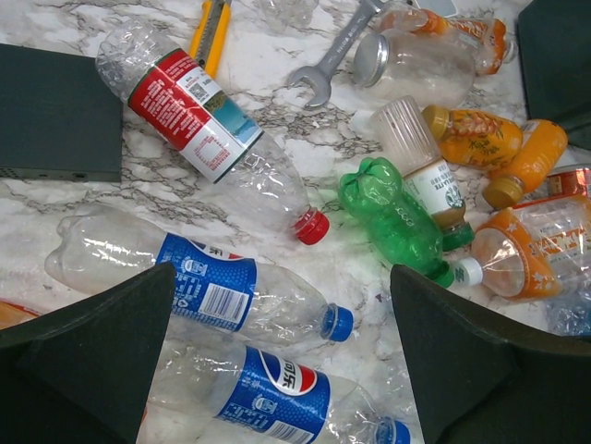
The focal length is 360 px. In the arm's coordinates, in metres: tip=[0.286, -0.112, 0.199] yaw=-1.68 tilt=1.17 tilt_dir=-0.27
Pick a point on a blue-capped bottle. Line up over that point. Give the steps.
Blue-capped bottle: at (228, 291)
Going straight down, the gripper lands at: (225, 296)
Error right in the picture ≈ 0.002 m
Error up in the picture ≈ 0.003 m
Picture right, in the arm's axes = (cos(yaw), sin(yaw)) = (cos(-1.68), sin(-1.68)) = (-0.109, -0.994)
Picture up, in the arm's axes = (-sin(yaw), cos(yaw)) = (0.994, -0.109)
Move = error right × picture right + error up × picture up = 0.002 × (-0.109, -0.994) + 0.003 × (0.994, -0.109) = (0.003, -0.002) m
Target = tip + move = (0.286, -0.112) + (0.003, -0.002) = (0.289, -0.114) m
Distance to move = √(0.003² + (-0.002)²) = 0.004 m
Lined up before moving (within 0.02 m)? 0.004 < 0.02, so yes
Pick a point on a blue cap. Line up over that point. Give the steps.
Blue cap: at (337, 323)
Going straight down, the gripper lands at: (225, 296)
Error right in the picture ≈ 0.099 m
Error up in the picture ≈ -0.018 m
Picture right, in the arm's axes = (cos(yaw), sin(yaw)) = (cos(-1.68), sin(-1.68)) = (-0.109, -0.994)
Picture up, in the arm's axes = (-sin(yaw), cos(yaw)) = (0.994, -0.109)
Move = error right × picture right + error up × picture up = 0.099 × (-0.109, -0.994) + (-0.018) × (0.994, -0.109) = (-0.029, -0.096) m
Target = tip + move = (0.286, -0.112) + (-0.029, -0.096) = (0.257, -0.208) m
Distance to move = √((-0.029)² + (-0.096)²) = 0.100 m
Lined up before moving (within 0.02 m)? 0.100 ≥ 0.02, so no
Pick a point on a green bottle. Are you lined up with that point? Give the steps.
Green bottle: at (401, 227)
Going straight down, the gripper lands at: (225, 296)
Error right in the picture ≈ 0.160 m
Error up in the picture ≈ 0.069 m
Picture right, in the arm's axes = (cos(yaw), sin(yaw)) = (cos(-1.68), sin(-1.68)) = (-0.109, -0.994)
Picture up, in the arm's axes = (-sin(yaw), cos(yaw)) = (0.994, -0.109)
Move = error right × picture right + error up × picture up = 0.160 × (-0.109, -0.994) + 0.069 × (0.994, -0.109) = (0.051, -0.167) m
Target = tip + move = (0.286, -0.112) + (0.051, -0.167) = (0.337, -0.279) m
Distance to move = √(0.051² + (-0.167)²) = 0.175 m
Lined up (within 0.02 m)? 0.175 ≥ 0.02, so no
